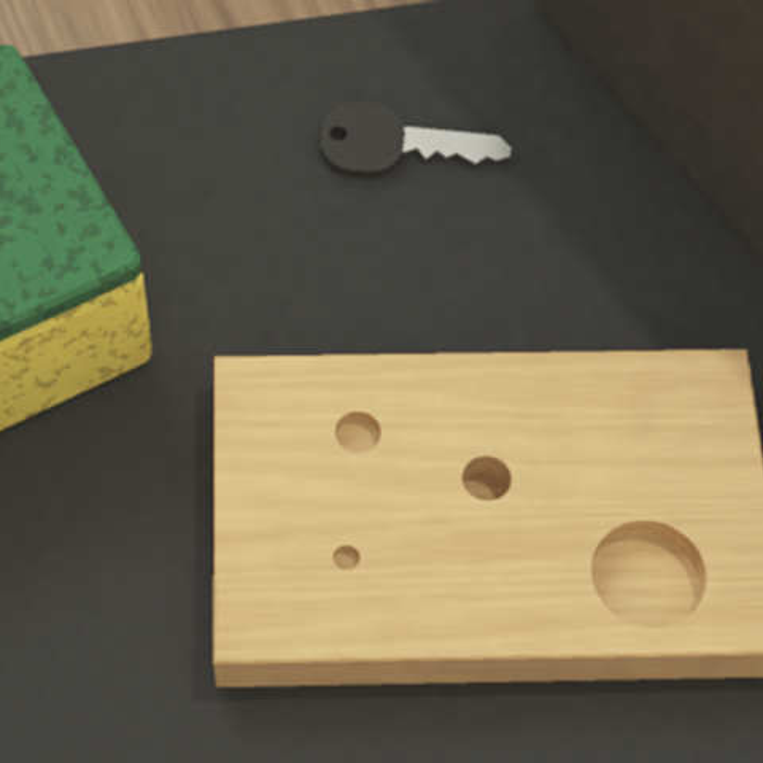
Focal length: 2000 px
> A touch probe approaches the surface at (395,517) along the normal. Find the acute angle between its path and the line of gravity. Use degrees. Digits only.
0
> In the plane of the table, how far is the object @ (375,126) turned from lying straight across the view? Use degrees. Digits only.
5
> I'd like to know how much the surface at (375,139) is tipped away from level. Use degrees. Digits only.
0
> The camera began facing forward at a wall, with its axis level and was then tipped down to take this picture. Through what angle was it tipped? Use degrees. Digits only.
62
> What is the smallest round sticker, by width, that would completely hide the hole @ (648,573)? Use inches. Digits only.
1
